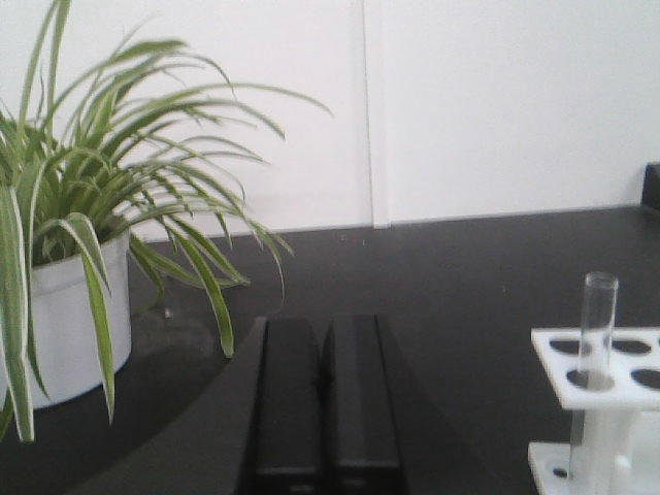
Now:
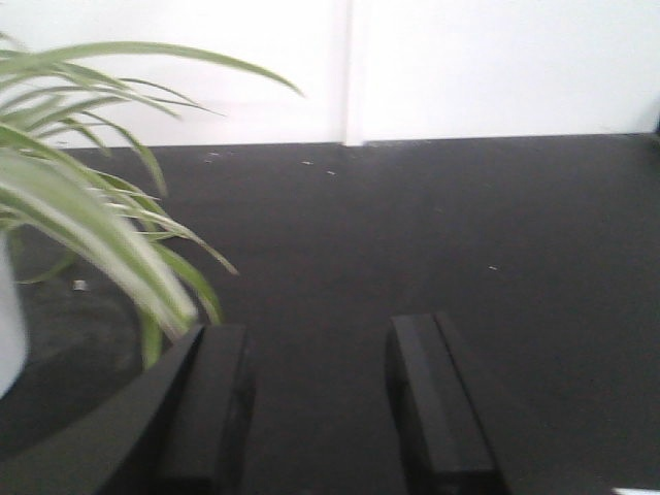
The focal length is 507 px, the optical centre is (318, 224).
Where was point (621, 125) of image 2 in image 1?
[608, 198]
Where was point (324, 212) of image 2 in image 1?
[359, 264]
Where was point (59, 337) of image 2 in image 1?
[154, 343]
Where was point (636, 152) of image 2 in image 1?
[625, 216]
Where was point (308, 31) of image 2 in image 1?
[339, 137]
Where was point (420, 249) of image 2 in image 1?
[441, 280]
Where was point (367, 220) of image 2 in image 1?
[395, 266]
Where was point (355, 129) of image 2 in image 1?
[380, 213]
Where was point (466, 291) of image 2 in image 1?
[481, 302]
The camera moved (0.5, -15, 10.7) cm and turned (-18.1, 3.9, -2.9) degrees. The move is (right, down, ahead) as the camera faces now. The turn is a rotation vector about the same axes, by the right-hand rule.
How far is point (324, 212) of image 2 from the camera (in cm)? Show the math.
Match in image 1: (359, 264)
Lens distortion: small
Corrected for the turn = (359, 264) rotated by (18.1, -3.9, 2.9) degrees = (327, 103)
Shift in y = 103 - 212 = -109 px
Pixels from centre = 103 - 224 = -121 px
Depth = (focal length * move down - pixels from centre * move ahead) / shift = (507 * (-15) - (-121) * 10.7) / (-109) = (-7605 - (-1294.7)) / (-109) = -6310.3 / (-109) = 57.9 cm
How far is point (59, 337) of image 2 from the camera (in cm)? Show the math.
Match in image 1: (154, 343)
Lens distortion: small
Corrected for the turn = (154, 343) rotated by (18.1, -3.9, 2.9) degrees = (117, 172)
Shift in y = 172 - 337 = -165 px
Pixels from centre = 172 - 224 = -52 px
Depth = (focal length * move down - pixels from centre * move ahead) / shift = (507 * (-15) - (-52) * 10.7) / (-165) = (-7605 - (-556.4)) / (-165) = -7048.6 / (-165) = 42.7 cm
